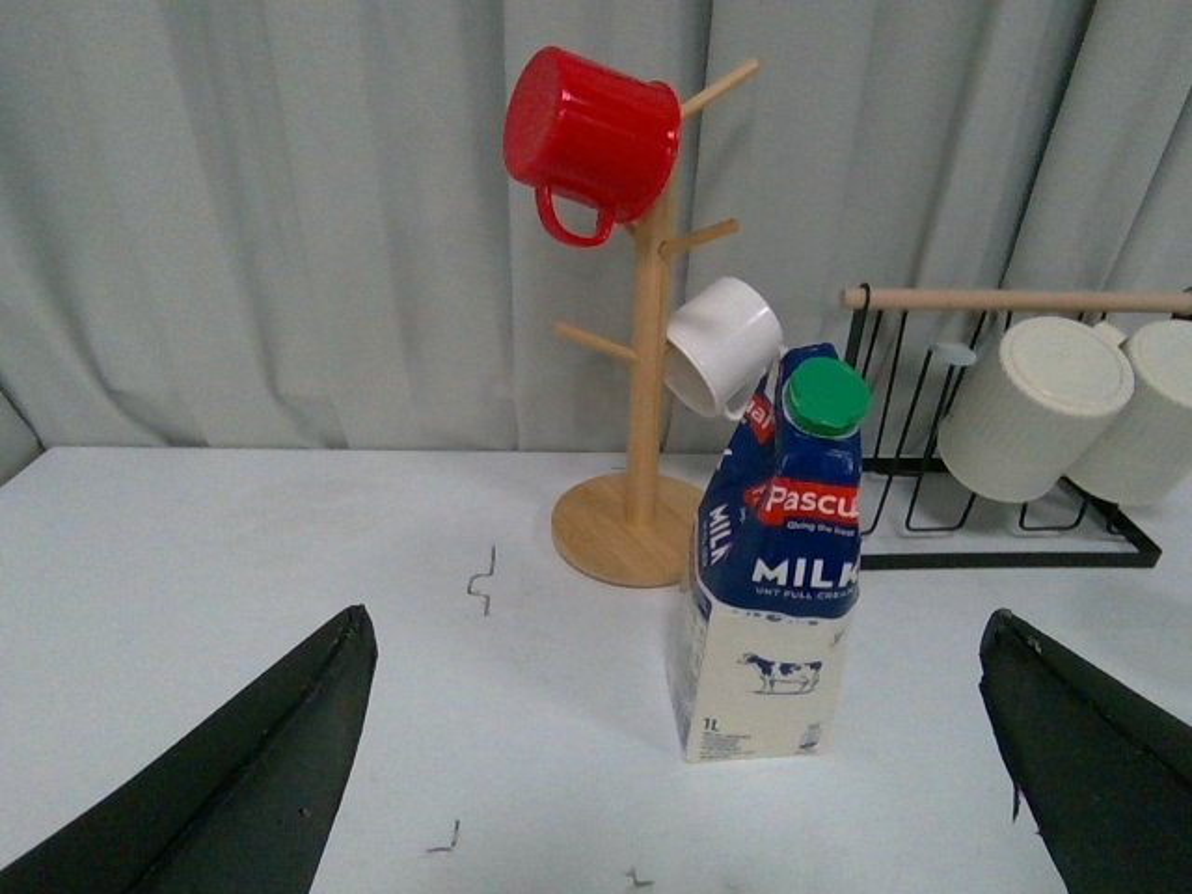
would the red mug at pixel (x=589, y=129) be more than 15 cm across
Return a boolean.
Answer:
false
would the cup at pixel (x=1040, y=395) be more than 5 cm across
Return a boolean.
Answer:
true
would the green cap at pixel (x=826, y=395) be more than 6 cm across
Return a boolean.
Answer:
false
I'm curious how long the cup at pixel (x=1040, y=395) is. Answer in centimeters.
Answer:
12.8
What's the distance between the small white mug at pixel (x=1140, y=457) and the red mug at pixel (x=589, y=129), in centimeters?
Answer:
38.9
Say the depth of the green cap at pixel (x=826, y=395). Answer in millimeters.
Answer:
282
